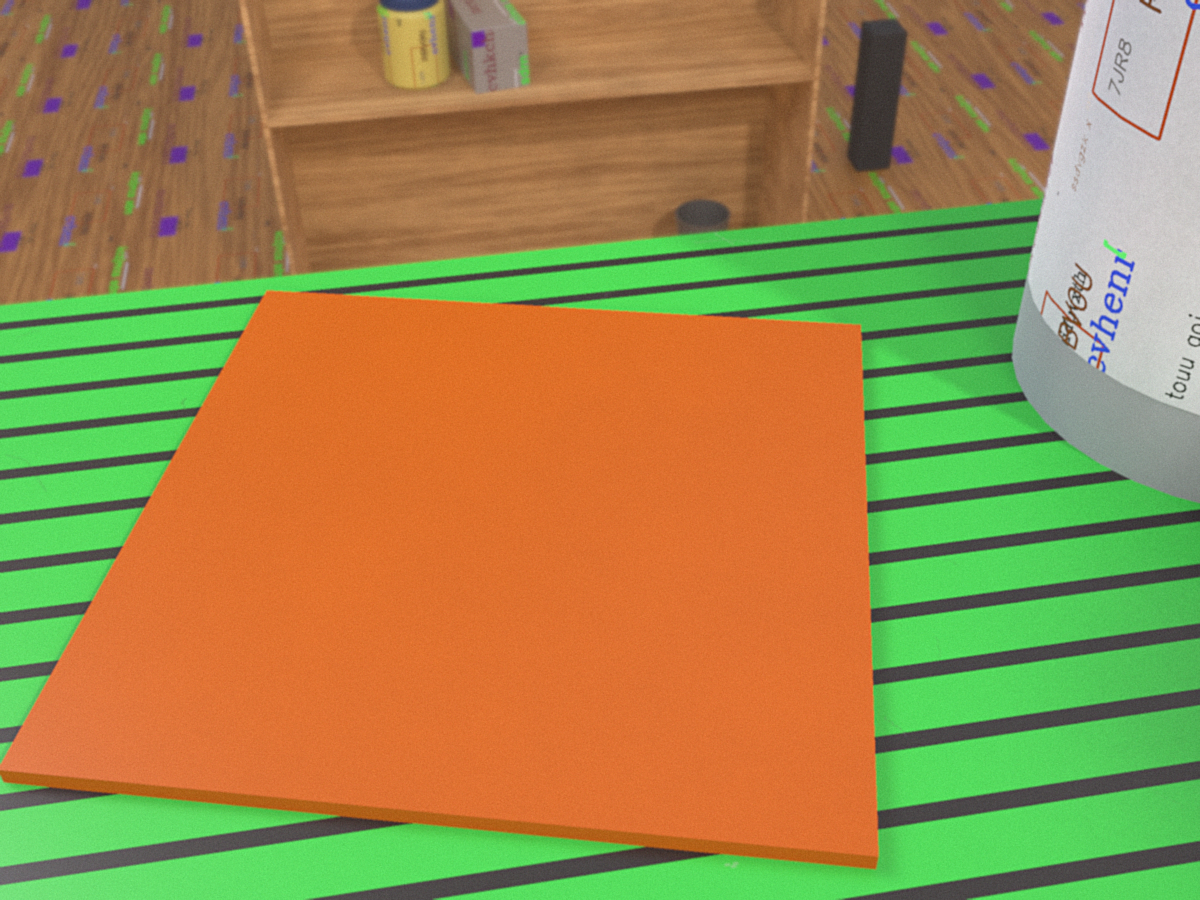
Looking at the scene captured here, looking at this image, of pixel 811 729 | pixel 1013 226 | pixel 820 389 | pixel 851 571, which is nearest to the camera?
pixel 811 729

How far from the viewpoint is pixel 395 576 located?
185 mm

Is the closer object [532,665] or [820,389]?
[532,665]

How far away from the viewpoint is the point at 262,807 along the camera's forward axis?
160mm

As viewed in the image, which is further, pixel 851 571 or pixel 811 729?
pixel 851 571

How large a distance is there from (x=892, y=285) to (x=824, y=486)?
2.33 inches

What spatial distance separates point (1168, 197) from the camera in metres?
0.18

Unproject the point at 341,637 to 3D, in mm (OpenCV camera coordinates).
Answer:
(-33, 24, 177)

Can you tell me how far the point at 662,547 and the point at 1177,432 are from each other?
0.07 metres

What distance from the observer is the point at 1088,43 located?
186 millimetres

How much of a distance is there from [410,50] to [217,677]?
1.40m

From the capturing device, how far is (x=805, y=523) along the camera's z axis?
192mm

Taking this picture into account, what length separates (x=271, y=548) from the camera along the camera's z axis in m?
0.19

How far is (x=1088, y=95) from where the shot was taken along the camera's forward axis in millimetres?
186

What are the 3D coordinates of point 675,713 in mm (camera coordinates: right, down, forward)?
(9, 32, 166)

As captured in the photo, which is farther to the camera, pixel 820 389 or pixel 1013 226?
pixel 1013 226

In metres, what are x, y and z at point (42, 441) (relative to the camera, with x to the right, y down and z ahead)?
(-0.086, -0.001, 0.212)

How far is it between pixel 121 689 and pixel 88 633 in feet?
0.04

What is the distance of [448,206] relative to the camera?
1779mm

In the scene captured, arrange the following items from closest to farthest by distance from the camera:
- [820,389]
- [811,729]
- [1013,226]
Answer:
[811,729], [820,389], [1013,226]

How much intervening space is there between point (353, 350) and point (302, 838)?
9.2 centimetres

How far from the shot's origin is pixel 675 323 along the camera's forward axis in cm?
23.0

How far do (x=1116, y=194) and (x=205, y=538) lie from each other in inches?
5.24
